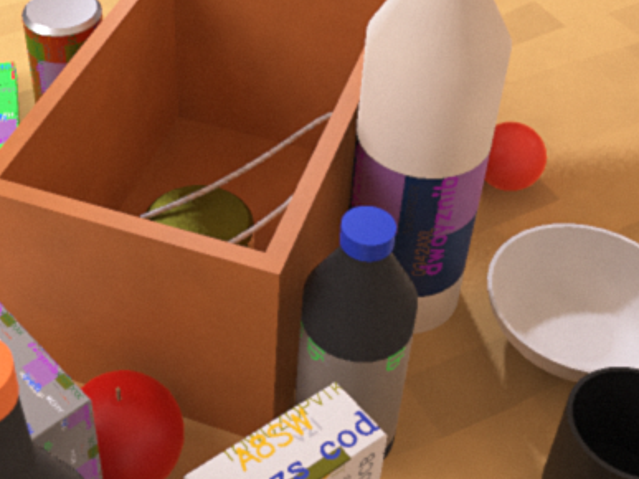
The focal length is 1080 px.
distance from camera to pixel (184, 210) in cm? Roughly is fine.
82 cm
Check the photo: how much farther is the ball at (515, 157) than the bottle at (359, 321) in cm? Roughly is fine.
25 cm
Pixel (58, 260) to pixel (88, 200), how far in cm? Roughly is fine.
14 cm
